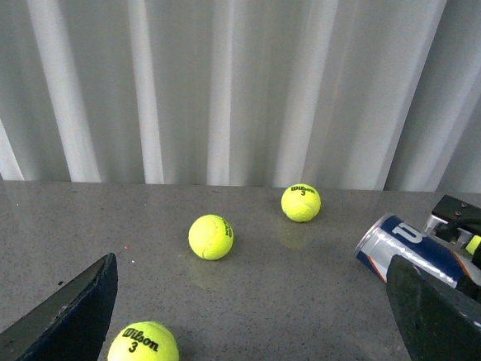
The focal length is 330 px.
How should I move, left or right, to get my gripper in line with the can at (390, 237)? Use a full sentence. For alignment with the can at (390, 237), the direction of travel is right.
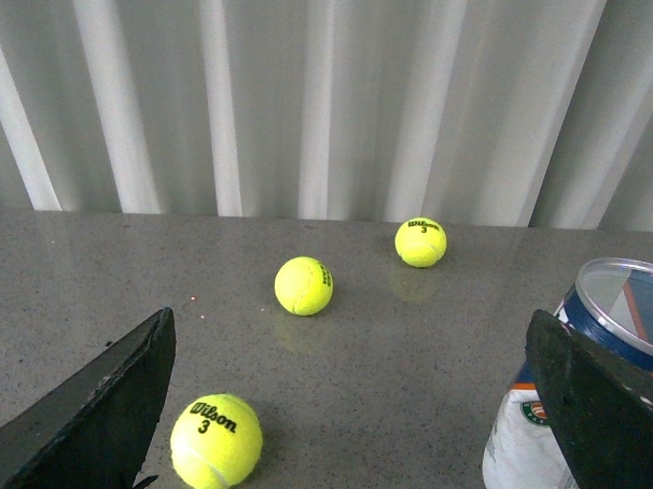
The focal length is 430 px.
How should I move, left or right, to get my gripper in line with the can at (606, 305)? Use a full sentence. For alignment with the can at (606, 305), the direction of travel is right.
